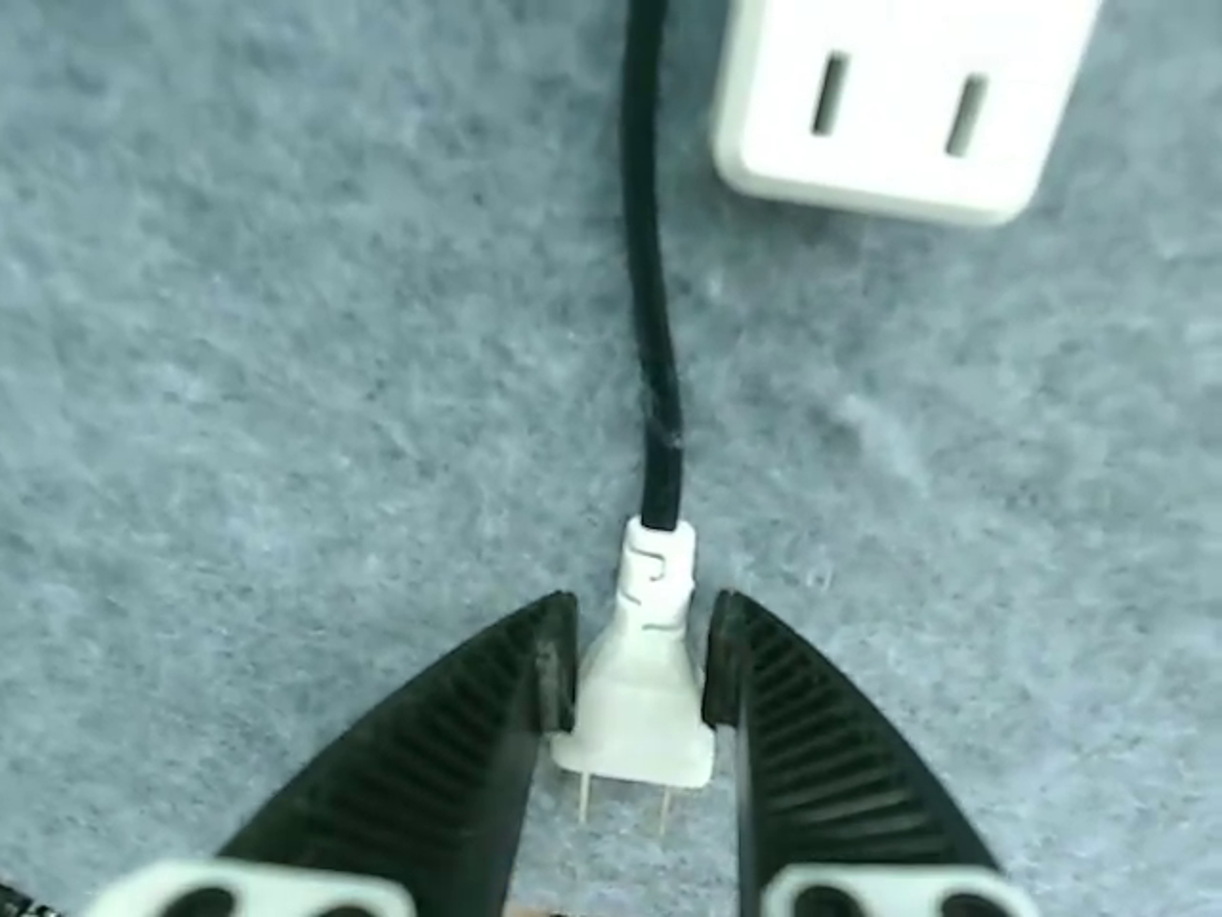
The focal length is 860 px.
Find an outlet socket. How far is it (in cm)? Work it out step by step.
Location: (902, 107)
Edges: (713, 113), (1062, 113)
Span in pixels = 1062 - 713 = 349 px
Physical span ≈ 3.0 cm
Distance = focal length * physical span / span in pixels = 860 * 3.0 / 349 = 7.4 cm
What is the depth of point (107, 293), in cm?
10.7
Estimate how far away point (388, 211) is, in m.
0.100
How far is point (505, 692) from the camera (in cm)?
10.2
